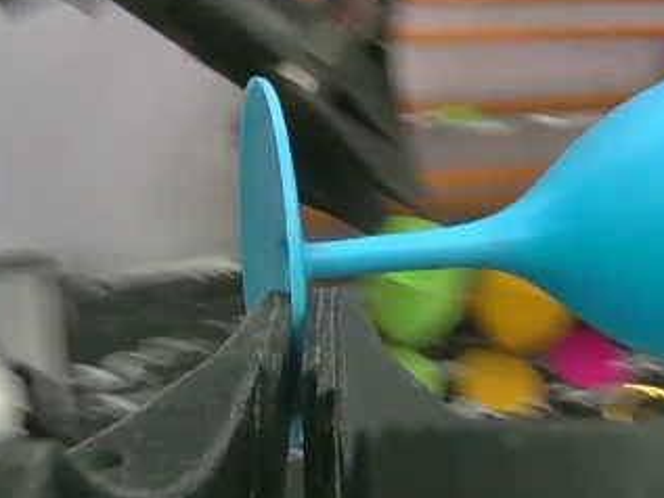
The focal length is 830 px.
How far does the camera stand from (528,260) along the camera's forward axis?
0.569 ft

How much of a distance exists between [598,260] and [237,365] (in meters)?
0.090

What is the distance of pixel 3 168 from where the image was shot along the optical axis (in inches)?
32.02

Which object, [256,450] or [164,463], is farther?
[256,450]

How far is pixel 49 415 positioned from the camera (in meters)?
0.598

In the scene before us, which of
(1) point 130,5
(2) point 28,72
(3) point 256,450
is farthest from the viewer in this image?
(2) point 28,72

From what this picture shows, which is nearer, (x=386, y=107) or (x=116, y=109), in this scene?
(x=386, y=107)

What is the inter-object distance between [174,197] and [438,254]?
75.3 cm

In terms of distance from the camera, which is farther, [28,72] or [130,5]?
[28,72]

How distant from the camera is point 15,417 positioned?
55.7 cm

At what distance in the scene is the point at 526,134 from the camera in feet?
2.909

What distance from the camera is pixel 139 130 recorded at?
82.7cm

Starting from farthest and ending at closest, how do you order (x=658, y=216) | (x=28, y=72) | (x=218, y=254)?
(x=218, y=254) → (x=28, y=72) → (x=658, y=216)

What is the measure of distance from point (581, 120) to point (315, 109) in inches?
23.33

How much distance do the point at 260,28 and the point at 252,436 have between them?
1.090 feet

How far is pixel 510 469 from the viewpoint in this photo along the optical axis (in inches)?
1.32

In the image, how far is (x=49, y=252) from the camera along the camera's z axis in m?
0.900

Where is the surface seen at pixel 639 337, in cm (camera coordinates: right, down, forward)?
(6.5, 1.9, 17.4)

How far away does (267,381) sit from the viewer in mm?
111

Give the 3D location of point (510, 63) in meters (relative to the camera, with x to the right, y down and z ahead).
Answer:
(0.195, -0.203, 0.889)

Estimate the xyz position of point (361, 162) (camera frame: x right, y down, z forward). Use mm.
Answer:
(14, -42, 392)

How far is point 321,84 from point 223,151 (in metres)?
0.507

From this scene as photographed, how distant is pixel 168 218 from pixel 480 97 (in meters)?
0.371
